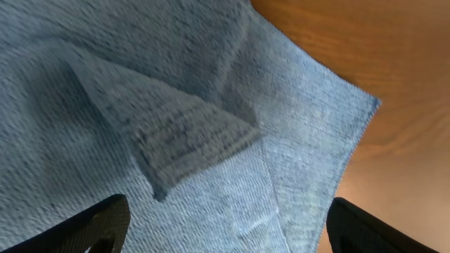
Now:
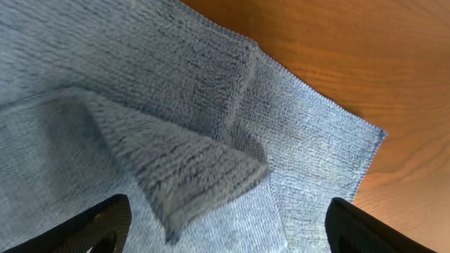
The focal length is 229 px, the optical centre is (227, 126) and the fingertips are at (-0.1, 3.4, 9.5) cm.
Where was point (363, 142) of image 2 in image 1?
[357, 111]
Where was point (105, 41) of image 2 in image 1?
out of view
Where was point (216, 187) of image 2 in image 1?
[206, 146]
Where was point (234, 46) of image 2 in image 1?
[225, 3]
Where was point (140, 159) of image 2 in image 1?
[124, 111]
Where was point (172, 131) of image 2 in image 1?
[159, 88]
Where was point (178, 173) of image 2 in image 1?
[165, 128]
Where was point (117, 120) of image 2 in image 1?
[99, 73]
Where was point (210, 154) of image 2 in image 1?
[200, 113]
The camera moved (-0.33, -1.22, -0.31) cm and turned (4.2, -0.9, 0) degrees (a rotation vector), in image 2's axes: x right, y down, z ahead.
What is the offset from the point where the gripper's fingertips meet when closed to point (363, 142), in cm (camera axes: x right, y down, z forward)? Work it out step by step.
Same point in image 1: (357, 111)
Lens distortion: small
With the camera's turn undone = (357, 111) rotated by (-4.2, 0.9, 0) degrees = (362, 128)
Disparity in y = 128 − 142 = -14 px
Pixels from centre = 128 − 126 = 2 px
Depth = (focal length × move down − pixels from centre × move ahead) / disparity = (229 × (-1.22) − 2 × (-0.31)) / (-14) = (-279.38 − (-0.62)) / (-14) = -278.76 / (-14) = 19.9 cm
Right of the camera ≈ 12.0 cm
Down from the camera ≈ 1.3 cm
Offset = (right, down, depth) − fingertips = (12.0, 1.3, 19.9) − (-0.1, 3.4, 9.5) = (12.1, -2.1, 10.4) cm
Between the fingers? no
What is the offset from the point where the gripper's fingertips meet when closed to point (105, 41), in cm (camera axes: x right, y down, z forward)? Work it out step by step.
Same point in image 1: out of view, so can't triangulate
Depth by eye ≈ 10.9 cm
Right of the camera = (x − centre x) × depth / focal length = (105 − 227) × 10.9 / 229 = -5.8 cm
Down from the camera = (y − centre y) × depth / focal length = (41 − 126) × 10.9 / 229 = -4.0 cm
Offset = (right, down, depth) − fingertips = (-5.8, -4.0, 10.9) − (-0.1, 3.4, 9.5) = (-5.7, -7.4, 1.4) cm
Between the fingers? no
